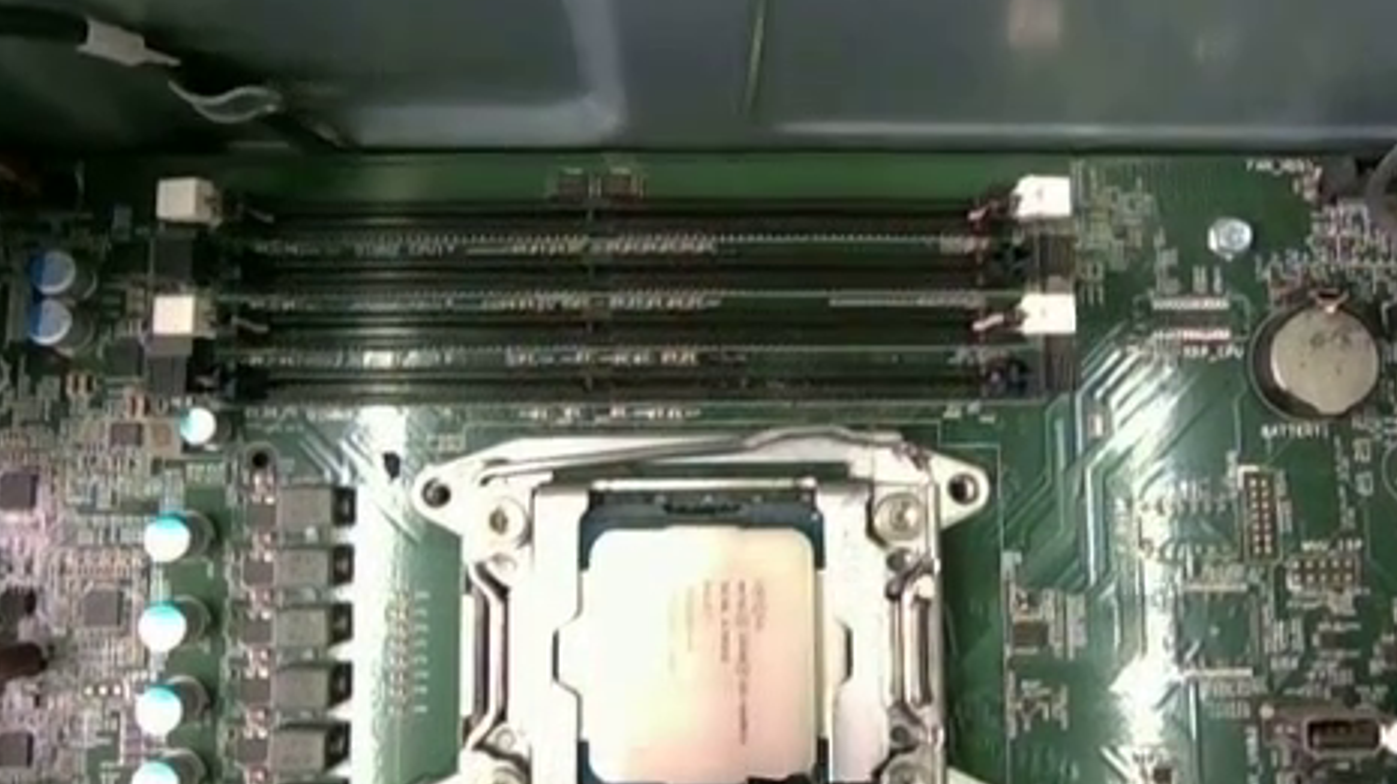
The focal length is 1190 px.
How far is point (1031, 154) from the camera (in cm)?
22.2
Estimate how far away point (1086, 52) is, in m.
0.18
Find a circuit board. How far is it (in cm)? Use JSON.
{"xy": [1221, 683], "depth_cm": 21.2}
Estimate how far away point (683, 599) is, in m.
0.20
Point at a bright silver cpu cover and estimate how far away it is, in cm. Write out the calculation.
Position in the image: (701, 611)
Edges: (464, 663), (938, 646)
Span in the image = √((938 - 464)² + (663 - 646)²) = 474 px
Real span ≈ 8.2 cm
Depth = focal length × real span / span in the image = 1190 × 8.2 / 474 = 20.6 cm
